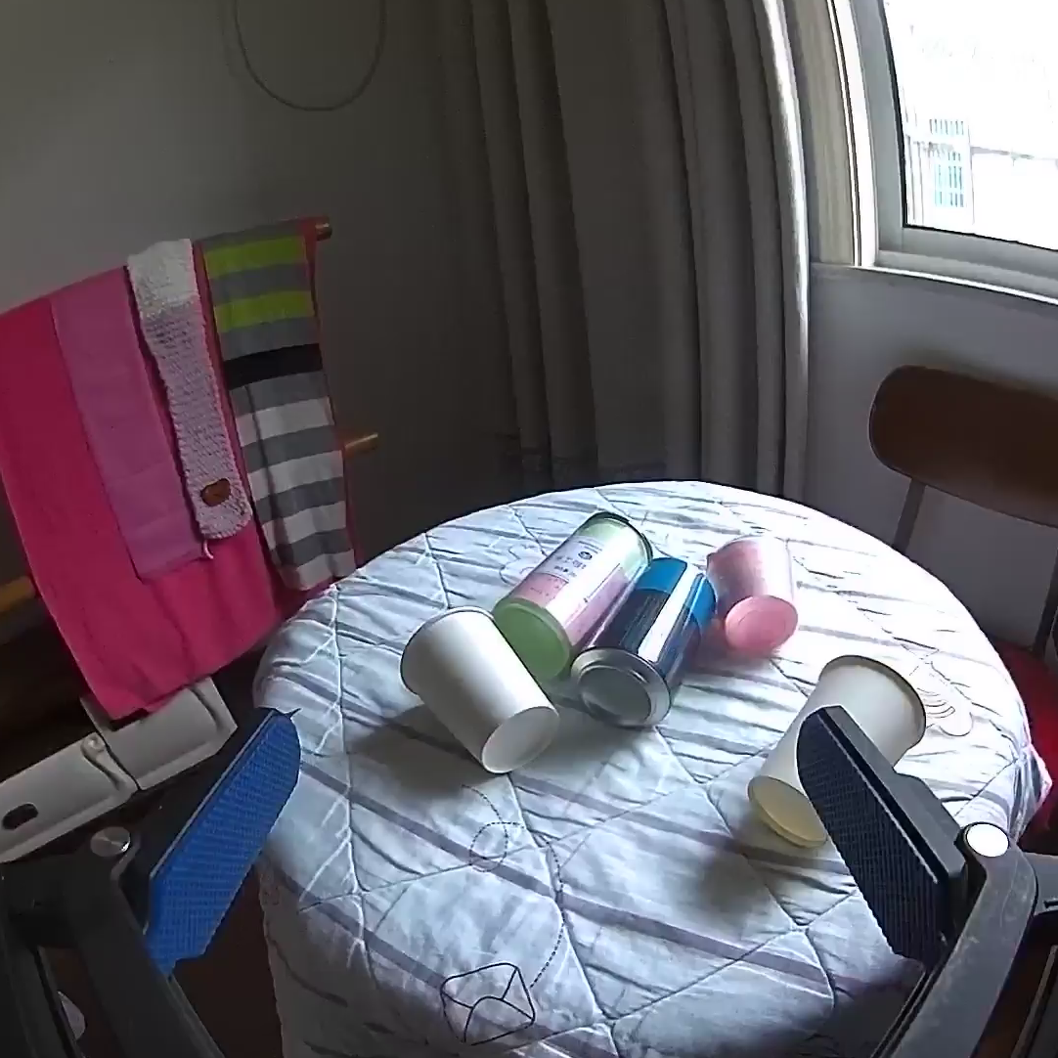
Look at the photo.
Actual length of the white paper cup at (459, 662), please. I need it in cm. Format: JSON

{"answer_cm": 10.4}

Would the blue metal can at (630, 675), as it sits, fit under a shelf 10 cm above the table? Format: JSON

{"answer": true}

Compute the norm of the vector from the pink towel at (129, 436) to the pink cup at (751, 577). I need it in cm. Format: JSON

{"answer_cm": 103.8}

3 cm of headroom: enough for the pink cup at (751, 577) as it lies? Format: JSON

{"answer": false}

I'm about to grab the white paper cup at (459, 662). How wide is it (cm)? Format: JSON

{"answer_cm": 5.9}

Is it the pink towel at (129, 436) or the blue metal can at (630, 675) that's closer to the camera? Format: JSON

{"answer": "blue metal can"}

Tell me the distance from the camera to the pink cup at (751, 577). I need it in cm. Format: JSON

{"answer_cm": 40.4}

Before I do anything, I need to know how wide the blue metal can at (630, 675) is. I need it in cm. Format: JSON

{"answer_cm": 5.7}

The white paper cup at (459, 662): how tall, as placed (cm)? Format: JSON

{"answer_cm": 6.4}

